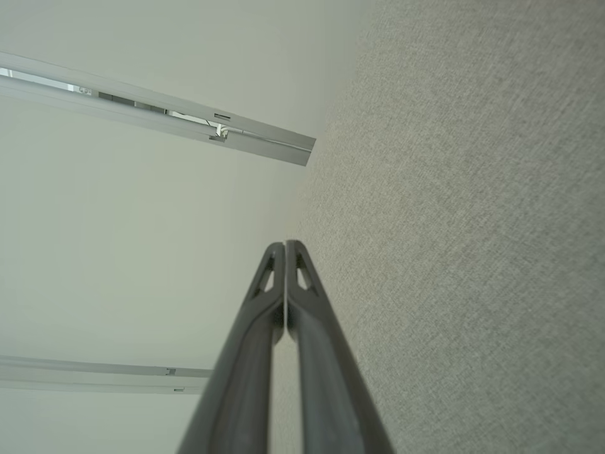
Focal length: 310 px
(1) Who is nearer to the camera, the point at (513, 98) or the point at (60, 49)?
Options: the point at (60, 49) | the point at (513, 98)
Solution: the point at (513, 98)
(2) Which is closer: the point at (576, 288), the point at (478, 72)?
Options: the point at (576, 288) | the point at (478, 72)
Solution: the point at (576, 288)
(3) In this picture, how far from the camera is the point at (119, 110)?
Options: 62.5 cm | 161.8 cm | 38.8 cm | 100.5 cm
Solution: 62.5 cm
(4) Camera-to-point at (553, 238) range?
Options: 13.7 cm | 139.1 cm | 64.3 cm | 29.7 cm
Solution: 13.7 cm
